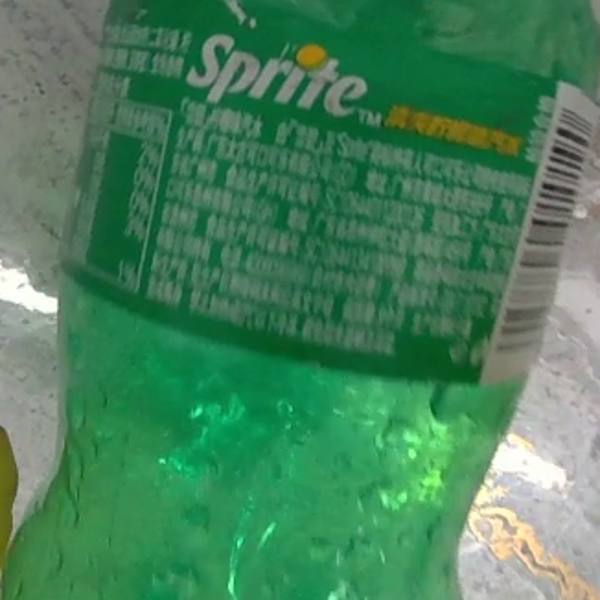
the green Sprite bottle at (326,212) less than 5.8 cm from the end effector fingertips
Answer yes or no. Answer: Yes
